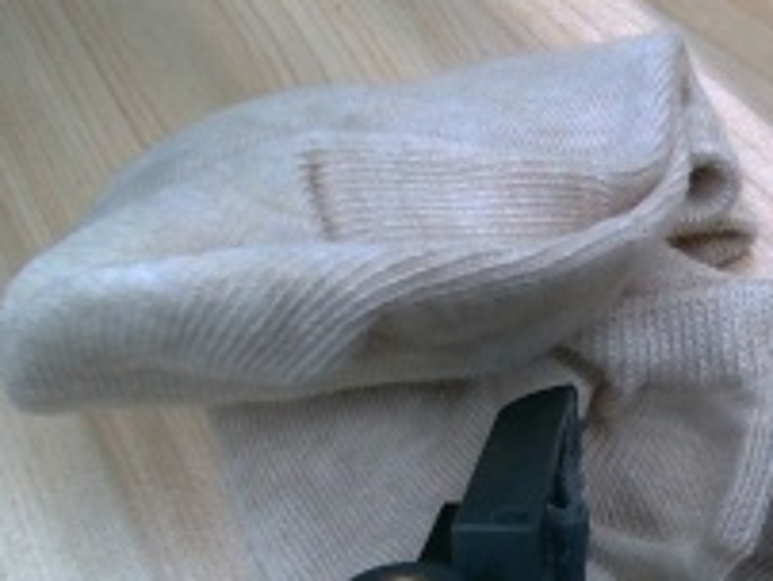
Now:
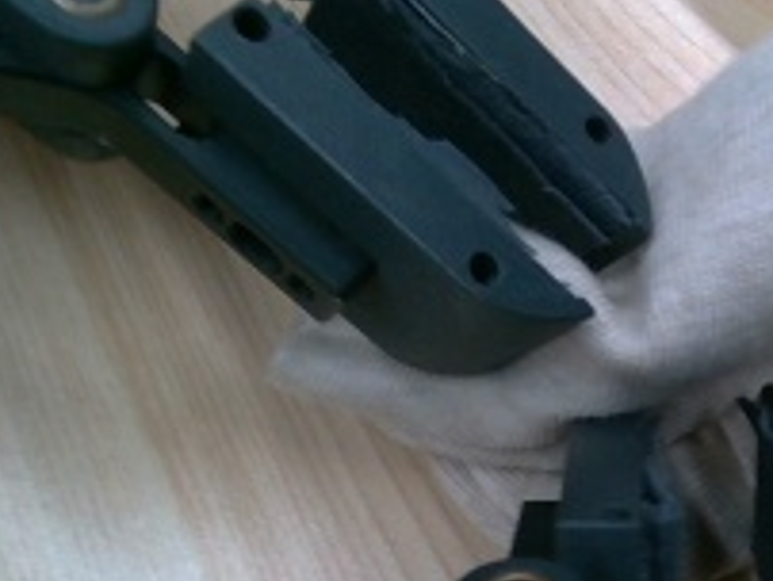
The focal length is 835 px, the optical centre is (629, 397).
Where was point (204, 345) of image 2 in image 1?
hidden
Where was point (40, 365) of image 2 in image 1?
out of view
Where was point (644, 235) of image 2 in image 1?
moved
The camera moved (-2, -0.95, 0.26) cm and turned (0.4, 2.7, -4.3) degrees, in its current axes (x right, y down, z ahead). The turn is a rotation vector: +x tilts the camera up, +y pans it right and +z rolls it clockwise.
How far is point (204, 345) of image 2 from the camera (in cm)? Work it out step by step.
Same point in image 1: hidden, so can't triangulate
Depth by eye ≈ 12.5 cm
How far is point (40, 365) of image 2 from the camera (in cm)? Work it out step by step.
Same point in image 1: out of view, so can't triangulate
Depth by eye ≈ 12.2 cm
